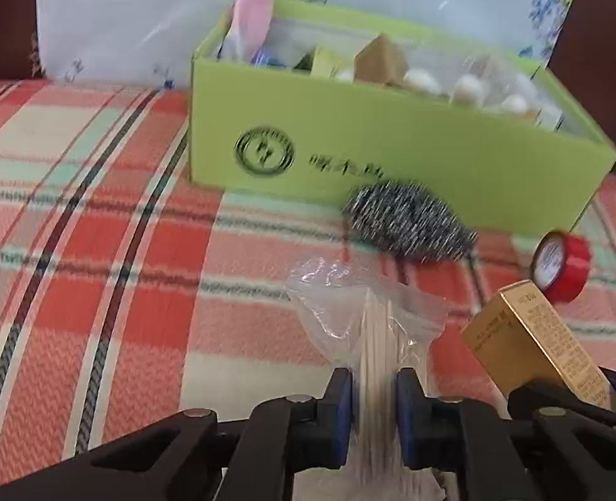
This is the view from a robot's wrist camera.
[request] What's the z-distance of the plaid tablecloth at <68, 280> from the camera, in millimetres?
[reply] About 229 mm.
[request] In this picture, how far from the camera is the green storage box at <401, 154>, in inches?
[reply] About 10.8 in.
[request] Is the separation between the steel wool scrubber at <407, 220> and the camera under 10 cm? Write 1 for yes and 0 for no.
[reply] 0
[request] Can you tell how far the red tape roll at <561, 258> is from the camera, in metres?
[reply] About 0.259 m.
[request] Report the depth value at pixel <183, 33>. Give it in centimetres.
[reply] About 37.3 cm.
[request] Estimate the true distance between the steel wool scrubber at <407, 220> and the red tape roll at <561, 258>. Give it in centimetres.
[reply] About 10.2 cm.
